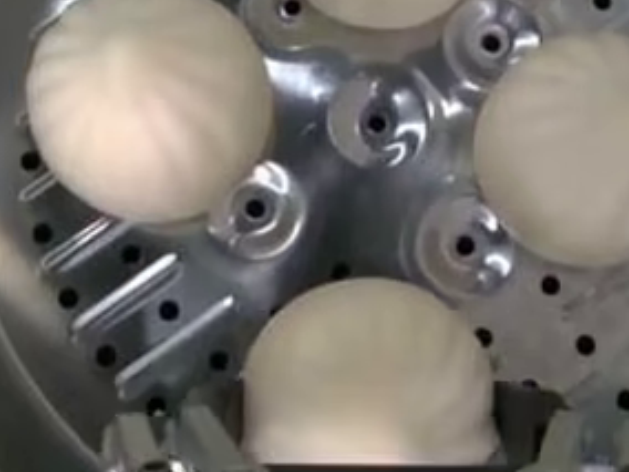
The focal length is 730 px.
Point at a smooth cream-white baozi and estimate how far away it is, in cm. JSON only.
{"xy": [147, 76], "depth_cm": 21.0}
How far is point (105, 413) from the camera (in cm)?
23.5
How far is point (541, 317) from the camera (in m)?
0.248
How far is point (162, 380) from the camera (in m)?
0.241
